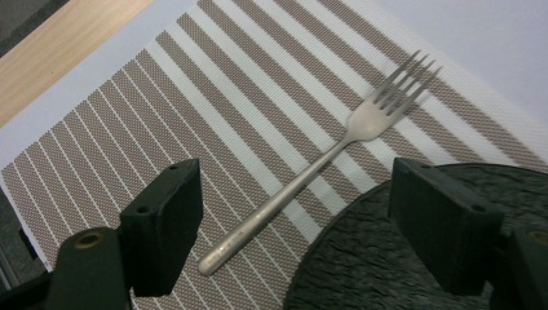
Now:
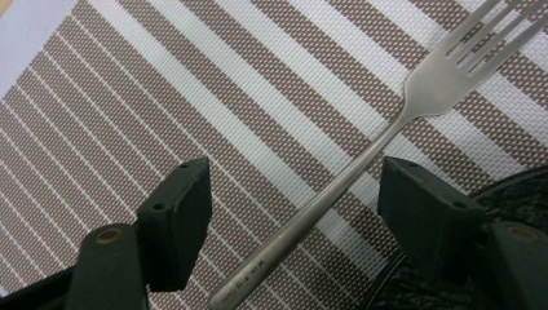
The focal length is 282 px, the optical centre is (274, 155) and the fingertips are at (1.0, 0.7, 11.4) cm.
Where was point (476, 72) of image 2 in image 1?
[392, 115]
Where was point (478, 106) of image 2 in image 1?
[395, 137]
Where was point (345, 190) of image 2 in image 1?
[304, 186]
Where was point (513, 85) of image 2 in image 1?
[416, 126]
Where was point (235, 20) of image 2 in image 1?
[238, 66]
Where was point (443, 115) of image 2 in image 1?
[372, 141]
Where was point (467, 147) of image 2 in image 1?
[387, 163]
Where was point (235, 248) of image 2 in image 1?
[223, 224]
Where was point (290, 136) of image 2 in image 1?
[268, 146]
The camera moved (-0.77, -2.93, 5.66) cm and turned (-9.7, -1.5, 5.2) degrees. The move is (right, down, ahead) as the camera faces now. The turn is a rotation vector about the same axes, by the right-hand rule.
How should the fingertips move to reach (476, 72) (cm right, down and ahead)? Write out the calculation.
In image 1: (392, 115)
Lens distortion: small
Corrected for the turn = (392, 115) rotated by (9.7, 1.5, -5.2) degrees = (400, 52)
Disparity in x = 400 − 476 = -76 px
Pixels from centre = 400 − 274 = 126 px
Depth = (focal length × move right − pixels from centre × move ahead) / disparity = (282 × (-0.77) − 126 × 5.66) / (-76) = (-217.14 − 713.16) / (-76) = -930.3 / (-76) = 12.2 cm
Right of the camera ≈ 8.9 cm
Down from the camera ≈ -3.6 cm
Offset = (right, down, depth) − fingertips = (8.9, -3.6, 12.2) − (1.0, 0.7, 11.4) = (7.9, -4.3, 0.8) cm
Between the fingers? no
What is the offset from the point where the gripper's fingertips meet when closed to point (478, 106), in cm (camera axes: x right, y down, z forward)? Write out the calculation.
In image 1: (395, 137)
Lens distortion: small
Corrected for the turn = (395, 137) rotated by (9.7, 1.5, -5.2) degrees = (403, 76)
Disparity in x = 403 − 478 = -75 px
Pixels from centre = 403 − 274 = 129 px
Depth = (focal length × move right − pixels from centre × move ahead) / disparity = (282 × (-0.77) − 129 × 5.66) / (-75) = (-217.14 − 730.14) / (-75) = -947.28 / (-75) = 12.6 cm
Right of the camera ≈ 9.3 cm
Down from the camera ≈ -2.2 cm
Offset = (right, down, depth) − fingertips = (9.3, -2.2, 12.6) − (1.0, 0.7, 11.4) = (8.3, -2.9, 1.2) cm
Between the fingers? no
